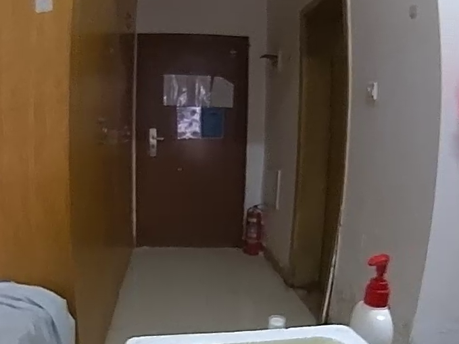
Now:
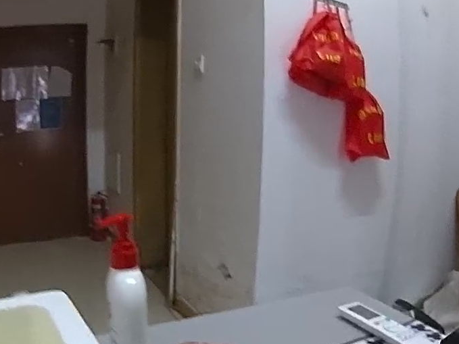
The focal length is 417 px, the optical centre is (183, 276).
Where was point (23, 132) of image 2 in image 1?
[184, 138]
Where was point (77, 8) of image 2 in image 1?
[238, 20]
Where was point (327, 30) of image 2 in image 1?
out of view
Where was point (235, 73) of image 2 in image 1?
[410, 104]
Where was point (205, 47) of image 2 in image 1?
[378, 74]
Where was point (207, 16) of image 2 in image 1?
[380, 43]
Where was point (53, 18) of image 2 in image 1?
[215, 29]
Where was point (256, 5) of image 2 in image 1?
[432, 37]
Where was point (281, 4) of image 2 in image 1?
[455, 38]
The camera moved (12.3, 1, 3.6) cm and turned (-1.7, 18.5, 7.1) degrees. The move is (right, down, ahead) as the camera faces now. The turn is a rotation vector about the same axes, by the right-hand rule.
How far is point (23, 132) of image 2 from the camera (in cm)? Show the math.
In image 1: (184, 138)
Lens distortion: too large to triangulate
Estimated depth ≈ 340.8 cm
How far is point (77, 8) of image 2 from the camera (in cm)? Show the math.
In image 1: (238, 20)
Lens distortion: too large to triangulate
Estimated depth ≈ 318.1 cm
